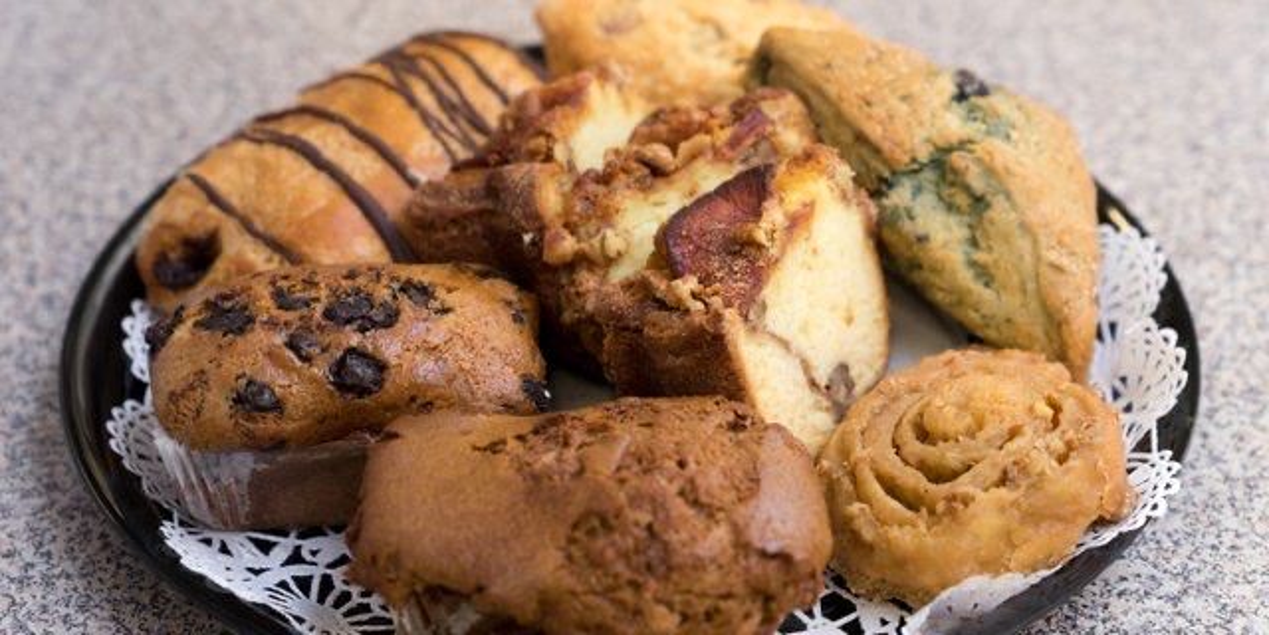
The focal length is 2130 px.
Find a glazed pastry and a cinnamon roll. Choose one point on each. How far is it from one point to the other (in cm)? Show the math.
Glazed pastry: pixel (328, 167), depth ≈ 60.3 cm
Cinnamon roll: pixel (970, 473), depth ≈ 51.4 cm
Difference across the image ≈ 18.6 cm
Depth difference = 60.3 − 51.4 = 8.9 cm
Total distance = √(difference across the image² + depth difference²) = √(18.6² + 8.9²) = 20.6 cm
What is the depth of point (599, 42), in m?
0.65
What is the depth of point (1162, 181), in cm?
72.8
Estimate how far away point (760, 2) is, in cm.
66.2
